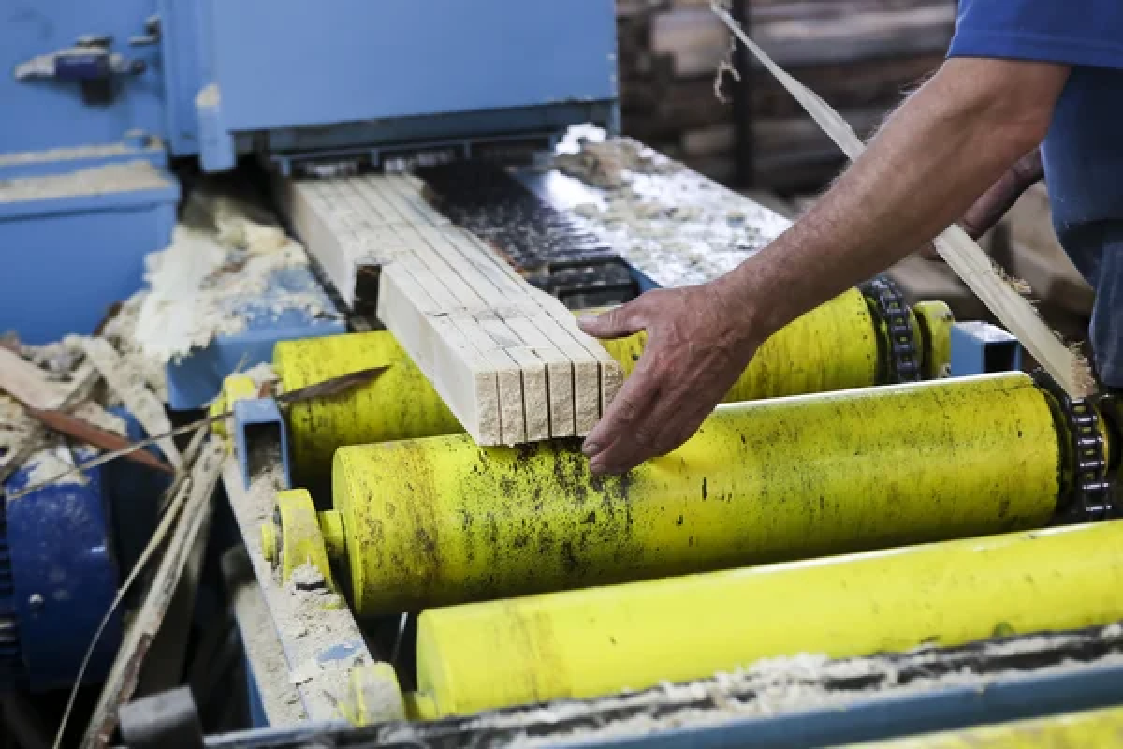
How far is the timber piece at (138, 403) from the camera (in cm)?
358.3
